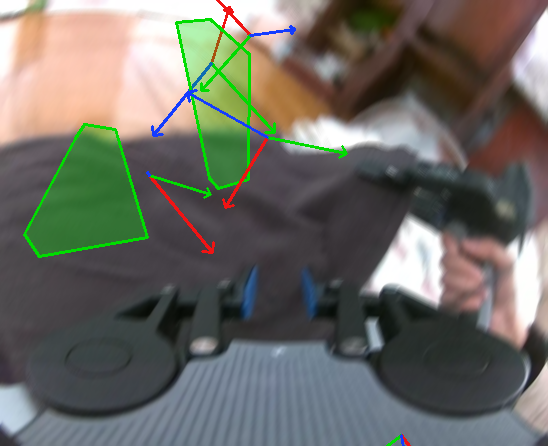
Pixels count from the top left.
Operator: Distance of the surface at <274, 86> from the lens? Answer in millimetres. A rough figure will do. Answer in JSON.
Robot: {"estimate_mm": 767}
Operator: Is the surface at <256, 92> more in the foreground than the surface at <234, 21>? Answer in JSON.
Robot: {"estimate": true}
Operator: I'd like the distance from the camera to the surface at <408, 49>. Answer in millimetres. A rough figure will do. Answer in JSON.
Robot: {"estimate_mm": 689}
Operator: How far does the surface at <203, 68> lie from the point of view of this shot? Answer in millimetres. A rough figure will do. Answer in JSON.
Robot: {"estimate_mm": 603}
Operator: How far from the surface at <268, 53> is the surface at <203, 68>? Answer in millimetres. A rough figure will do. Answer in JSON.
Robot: {"estimate_mm": 668}
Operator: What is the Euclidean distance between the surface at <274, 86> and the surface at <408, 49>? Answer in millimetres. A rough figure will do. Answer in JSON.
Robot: {"estimate_mm": 529}
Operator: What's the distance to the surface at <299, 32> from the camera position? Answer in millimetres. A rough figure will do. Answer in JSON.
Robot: {"estimate_mm": 1036}
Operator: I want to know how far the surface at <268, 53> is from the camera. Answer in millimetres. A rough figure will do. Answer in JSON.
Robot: {"estimate_mm": 1093}
